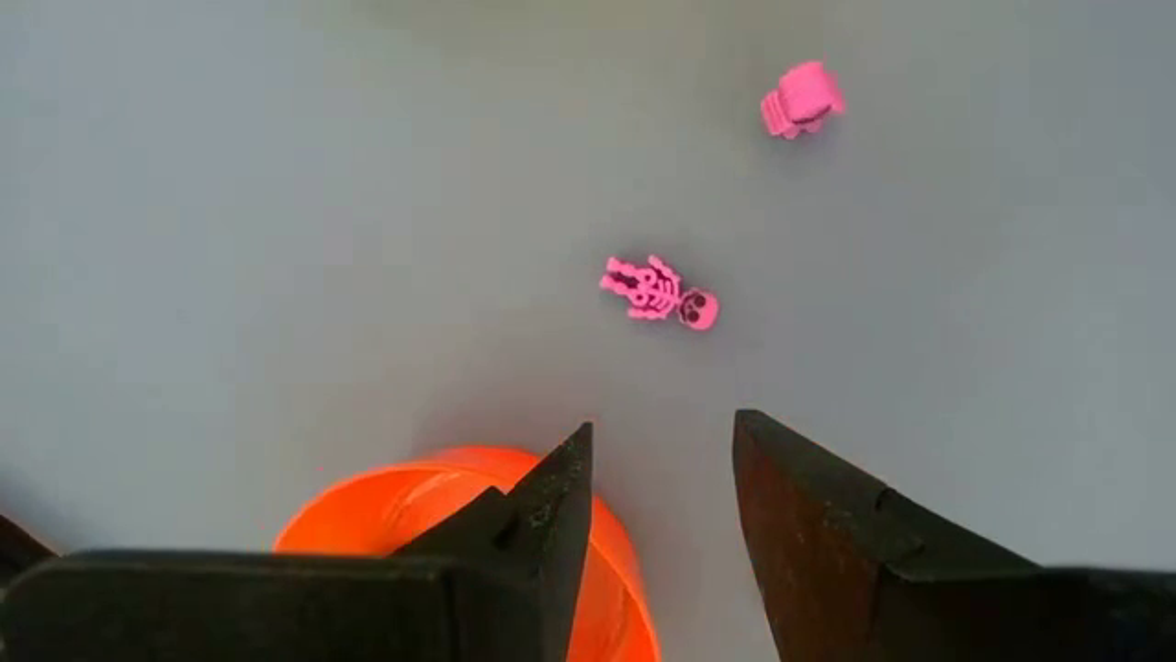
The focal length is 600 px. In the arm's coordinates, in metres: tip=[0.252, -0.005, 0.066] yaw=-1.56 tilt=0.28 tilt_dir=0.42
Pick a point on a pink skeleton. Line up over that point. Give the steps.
Pink skeleton: at (647, 285)
Going straight down, the gripper lands at: (655, 376)
Gap right in the image ≈ -0.003 m
Gap up in the image ≈ 0.028 m
Image right, in the arm's axes = (cos(yaw), sin(yaw)) = (cos(-1.56), sin(-1.56)) = (0.011, -1.000)
Image up, in the arm's axes = (-sin(yaw), cos(yaw)) = (1.000, 0.011)
Move = gap right × image right + gap up × image up = -0.003 × (0.011, -1.000) + 0.028 × (1.000, 0.011) = (0.028, 0.003) m
Target = tip + move = (0.252, -0.005) + (0.028, 0.003) = (0.280, -0.002) m
Distance to move = √(0.028² + 0.003²) = 0.028 m
Already lined up (within 0.02 m)? 0.028 ≥ 0.02, so no
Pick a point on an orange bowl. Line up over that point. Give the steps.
Orange bowl: at (377, 508)
Going straight down, the gripper lands at: (655, 376)
Gap right in the image ≈ -0.087 m
Gap up in the image ≈ -0.042 m
Image right, in the arm's axes = (cos(yaw), sin(yaw)) = (cos(-1.56), sin(-1.56)) = (0.011, -1.000)
Image up, in the arm's axes = (-sin(yaw), cos(yaw)) = (1.000, 0.011)
Move = gap right × image right + gap up × image up = -0.087 × (0.011, -1.000) + (-0.042) × (1.000, 0.011) = (-0.043, 0.087) m
Target = tip + move = (0.252, -0.005) + (-0.043, 0.087) = (0.209, 0.082) m
Distance to move = √((-0.043)² + 0.087²) = 0.097 m
Already lined up (within 0.02 m)? 0.097 ≥ 0.02, so no
